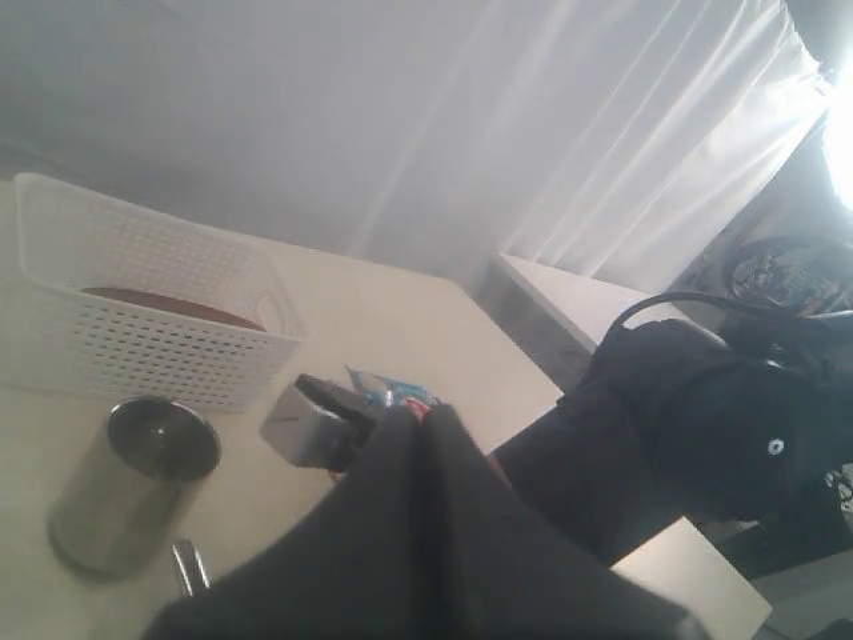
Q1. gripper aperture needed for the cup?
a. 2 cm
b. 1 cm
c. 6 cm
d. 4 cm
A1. c. 6 cm

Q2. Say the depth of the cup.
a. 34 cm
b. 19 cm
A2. a. 34 cm

